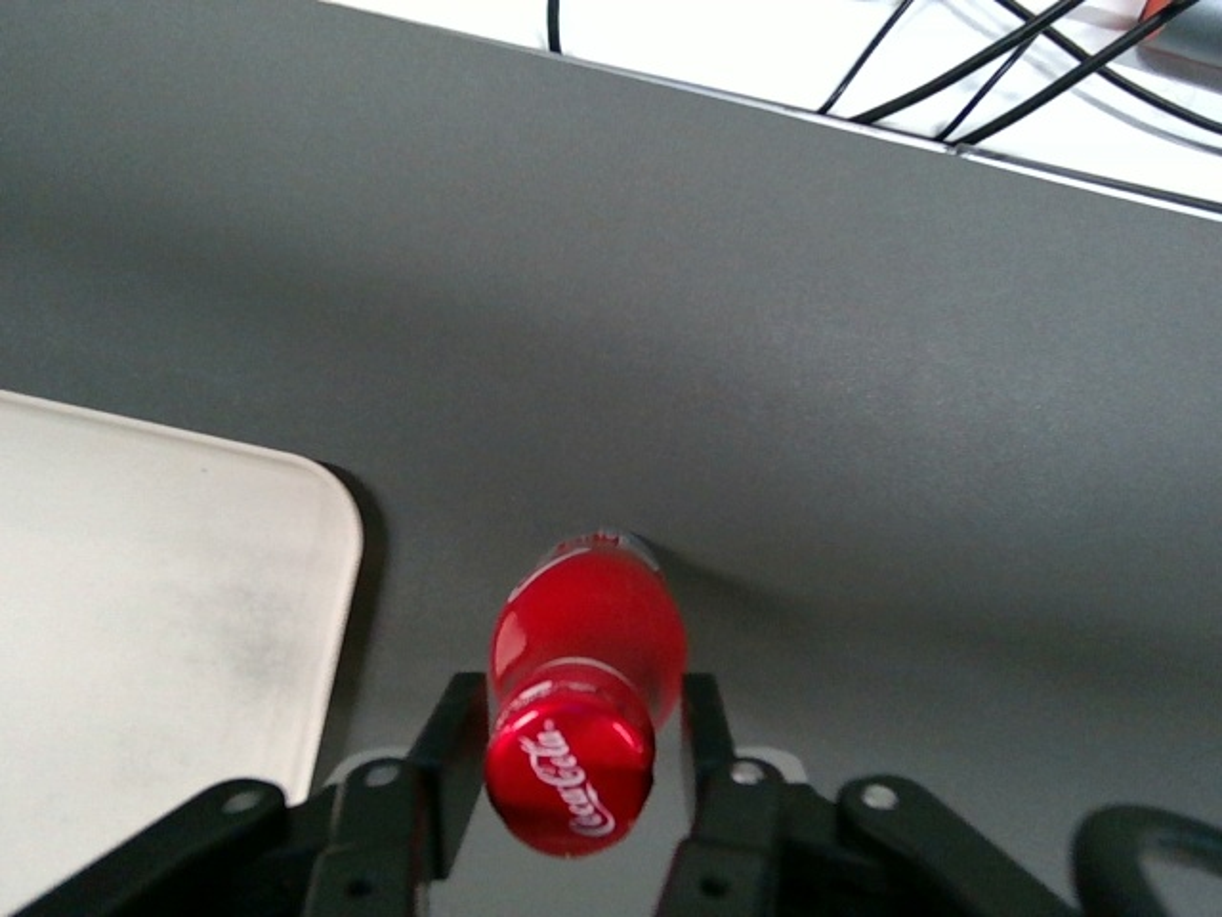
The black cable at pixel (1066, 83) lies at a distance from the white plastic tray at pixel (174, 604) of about 0.429 meters.
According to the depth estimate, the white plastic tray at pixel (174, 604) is 0.293 meters from the camera.
